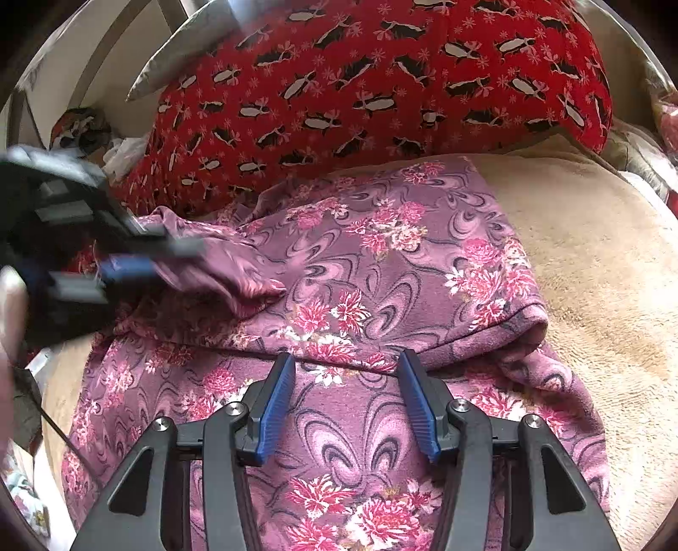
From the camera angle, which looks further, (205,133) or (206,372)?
(205,133)

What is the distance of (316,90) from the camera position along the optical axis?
26.5 cm

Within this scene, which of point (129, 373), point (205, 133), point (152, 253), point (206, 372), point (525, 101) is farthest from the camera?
point (205, 133)

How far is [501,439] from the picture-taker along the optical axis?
0.203ft

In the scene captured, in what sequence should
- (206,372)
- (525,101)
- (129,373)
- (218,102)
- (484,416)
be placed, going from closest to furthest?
(484,416)
(206,372)
(129,373)
(525,101)
(218,102)

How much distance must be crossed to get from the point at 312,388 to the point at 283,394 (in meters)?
0.02

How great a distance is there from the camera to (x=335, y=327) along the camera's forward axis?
13.5cm

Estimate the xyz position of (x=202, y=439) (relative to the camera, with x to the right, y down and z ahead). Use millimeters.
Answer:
(-45, 47, 64)

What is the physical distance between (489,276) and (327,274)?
9.5 cm

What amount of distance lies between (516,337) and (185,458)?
0.13 metres

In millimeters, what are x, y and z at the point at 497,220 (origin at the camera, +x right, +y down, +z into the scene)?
(95, -43, 138)

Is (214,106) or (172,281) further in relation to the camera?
(214,106)

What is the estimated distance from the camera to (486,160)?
8.40 inches

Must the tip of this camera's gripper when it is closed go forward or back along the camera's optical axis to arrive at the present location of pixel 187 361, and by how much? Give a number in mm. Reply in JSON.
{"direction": "forward", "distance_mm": 21}

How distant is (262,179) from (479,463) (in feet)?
1.44

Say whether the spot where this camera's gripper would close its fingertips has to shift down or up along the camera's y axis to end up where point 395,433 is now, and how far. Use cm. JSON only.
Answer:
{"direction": "down", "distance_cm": 2.0}

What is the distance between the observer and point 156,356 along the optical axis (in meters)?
0.16

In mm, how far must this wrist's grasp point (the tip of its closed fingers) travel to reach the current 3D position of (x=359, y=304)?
31

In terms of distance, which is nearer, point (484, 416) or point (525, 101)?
point (484, 416)

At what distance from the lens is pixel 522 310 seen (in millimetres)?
88

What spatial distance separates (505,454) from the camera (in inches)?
2.39

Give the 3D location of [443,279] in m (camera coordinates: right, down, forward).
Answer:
(0.052, -0.006, 0.129)

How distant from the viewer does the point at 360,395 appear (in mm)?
106

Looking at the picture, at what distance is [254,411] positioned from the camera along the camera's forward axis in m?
0.08

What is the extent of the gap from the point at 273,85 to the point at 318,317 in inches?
12.89

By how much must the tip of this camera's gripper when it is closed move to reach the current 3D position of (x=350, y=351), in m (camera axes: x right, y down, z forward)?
(0.002, -0.007, -0.007)

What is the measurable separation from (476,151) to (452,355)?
297 mm
